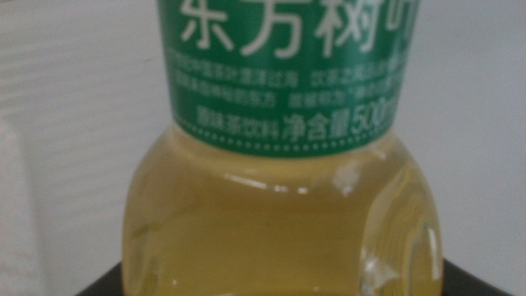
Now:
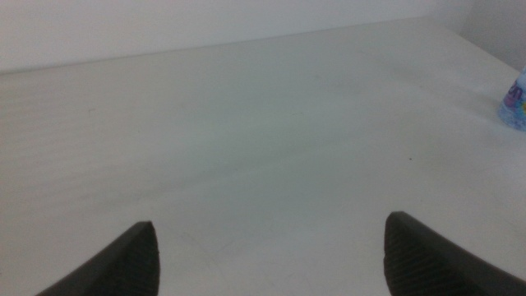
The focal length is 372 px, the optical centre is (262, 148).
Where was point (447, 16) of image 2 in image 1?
out of view
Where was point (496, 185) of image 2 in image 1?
out of view
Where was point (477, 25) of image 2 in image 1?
out of view
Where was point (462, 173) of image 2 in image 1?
out of view
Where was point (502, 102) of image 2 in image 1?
out of view
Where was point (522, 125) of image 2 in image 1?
out of view
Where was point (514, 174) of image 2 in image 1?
out of view
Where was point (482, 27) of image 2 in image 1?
out of view
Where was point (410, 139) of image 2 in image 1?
out of view
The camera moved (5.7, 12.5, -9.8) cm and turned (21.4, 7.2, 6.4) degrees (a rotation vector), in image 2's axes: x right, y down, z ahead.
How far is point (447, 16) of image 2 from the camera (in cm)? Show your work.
Same point in image 1: out of view, so can't triangulate
Estimated depth ≈ 86.2 cm
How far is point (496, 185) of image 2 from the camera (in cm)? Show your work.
Same point in image 1: out of view, so can't triangulate
Estimated depth ≈ 45.5 cm
